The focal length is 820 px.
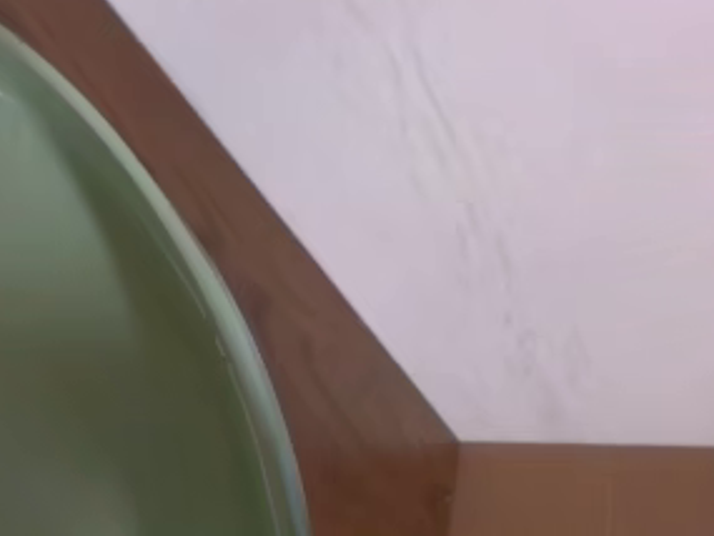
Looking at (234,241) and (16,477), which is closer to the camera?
(16,477)

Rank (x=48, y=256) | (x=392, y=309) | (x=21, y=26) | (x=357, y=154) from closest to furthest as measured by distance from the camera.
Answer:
1. (x=48, y=256)
2. (x=21, y=26)
3. (x=357, y=154)
4. (x=392, y=309)

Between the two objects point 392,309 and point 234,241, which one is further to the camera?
point 392,309

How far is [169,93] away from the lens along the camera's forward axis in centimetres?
53.2

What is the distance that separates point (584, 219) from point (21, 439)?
51.0 centimetres

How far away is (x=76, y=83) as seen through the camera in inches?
17.80

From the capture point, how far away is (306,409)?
0.653m

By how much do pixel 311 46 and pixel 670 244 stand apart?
0.988 feet

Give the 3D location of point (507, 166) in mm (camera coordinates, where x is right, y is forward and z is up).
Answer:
(98, 553, 66)

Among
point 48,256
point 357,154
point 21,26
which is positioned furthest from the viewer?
point 357,154

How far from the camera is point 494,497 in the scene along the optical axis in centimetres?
93.0

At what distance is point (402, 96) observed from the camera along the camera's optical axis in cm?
50.8

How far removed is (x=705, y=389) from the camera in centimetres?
77.8

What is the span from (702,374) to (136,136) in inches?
21.53

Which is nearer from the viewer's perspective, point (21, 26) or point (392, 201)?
point (21, 26)

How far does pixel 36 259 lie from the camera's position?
130 mm

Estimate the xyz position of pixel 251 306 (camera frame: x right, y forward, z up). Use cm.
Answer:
(-7.8, 59.4, -2.9)

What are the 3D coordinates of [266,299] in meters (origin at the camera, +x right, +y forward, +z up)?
(-0.069, 0.614, -0.024)

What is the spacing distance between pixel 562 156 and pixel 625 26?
106 millimetres

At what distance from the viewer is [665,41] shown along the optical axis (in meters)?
0.459

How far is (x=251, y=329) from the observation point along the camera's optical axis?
23.24 inches

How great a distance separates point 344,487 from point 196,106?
0.349 m

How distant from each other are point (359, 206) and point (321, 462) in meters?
0.215
